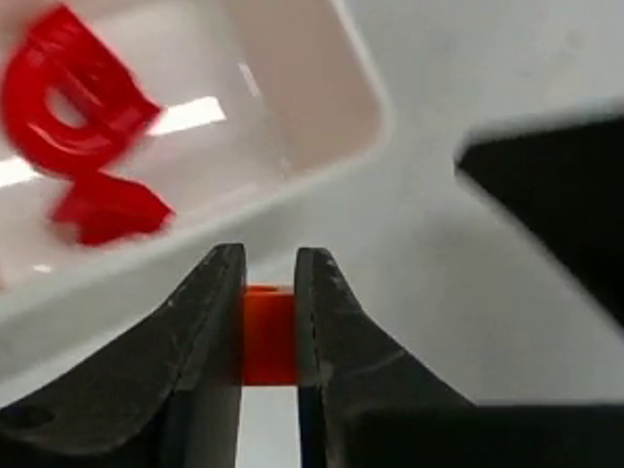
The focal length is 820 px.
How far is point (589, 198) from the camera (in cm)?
21.0
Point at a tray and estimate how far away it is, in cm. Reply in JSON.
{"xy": [328, 59], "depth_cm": 25.8}
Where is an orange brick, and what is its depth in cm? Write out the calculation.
Position in the image: (269, 338)
Opposite edges: (269, 286), (269, 385)
Size in pixels = 385 - 286 = 99 px
Physical size ≈ 1.6 cm
Depth = focal length × physical size / size in pixels = 820 × 1.6 / 99 = 13.3 cm
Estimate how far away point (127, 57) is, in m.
0.280
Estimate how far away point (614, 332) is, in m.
0.331
